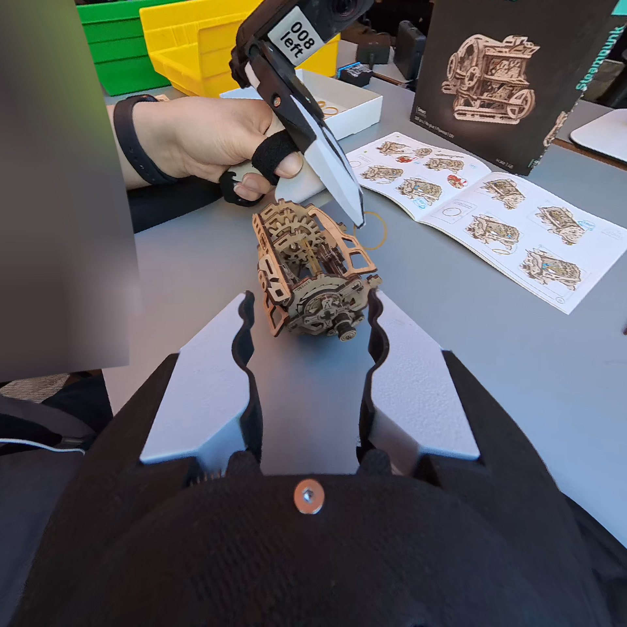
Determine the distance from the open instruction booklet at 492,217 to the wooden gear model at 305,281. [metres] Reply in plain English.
Looks like 0.239 m.
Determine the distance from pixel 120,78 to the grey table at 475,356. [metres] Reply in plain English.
Looks like 0.767 m.
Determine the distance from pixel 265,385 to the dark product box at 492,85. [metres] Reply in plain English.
Looks like 0.402 m.
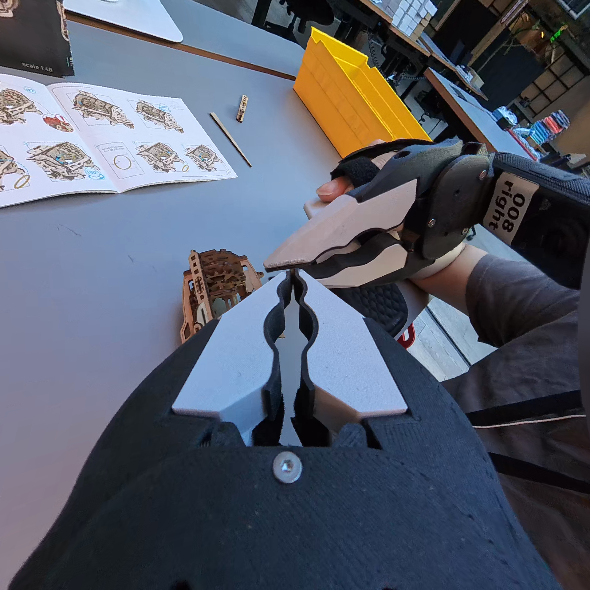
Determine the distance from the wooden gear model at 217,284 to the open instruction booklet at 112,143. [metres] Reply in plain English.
Looks like 0.211 m.
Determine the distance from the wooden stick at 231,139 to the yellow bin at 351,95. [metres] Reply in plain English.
Looks like 0.266 m.
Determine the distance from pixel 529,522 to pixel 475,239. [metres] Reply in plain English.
Looks like 3.663 m.
